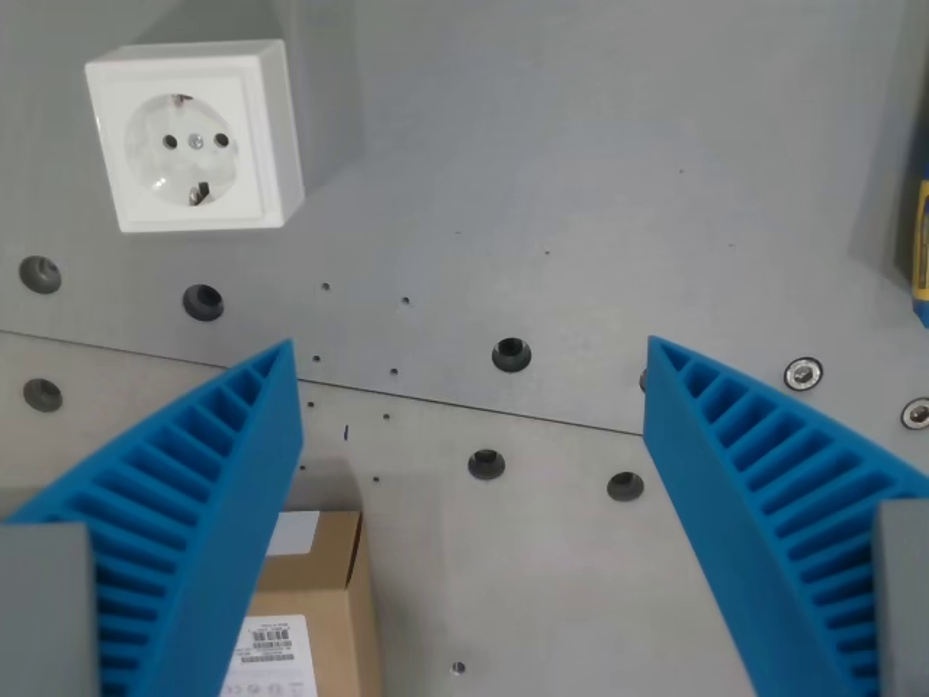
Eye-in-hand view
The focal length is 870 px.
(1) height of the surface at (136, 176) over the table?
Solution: 48 mm
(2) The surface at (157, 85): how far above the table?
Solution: 48 mm
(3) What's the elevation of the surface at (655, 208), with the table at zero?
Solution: 0 mm
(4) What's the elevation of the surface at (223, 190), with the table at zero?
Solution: 45 mm
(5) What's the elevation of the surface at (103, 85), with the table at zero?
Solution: 47 mm
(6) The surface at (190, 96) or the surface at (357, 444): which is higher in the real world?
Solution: the surface at (190, 96)
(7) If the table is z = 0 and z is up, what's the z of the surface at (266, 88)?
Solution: 40 mm
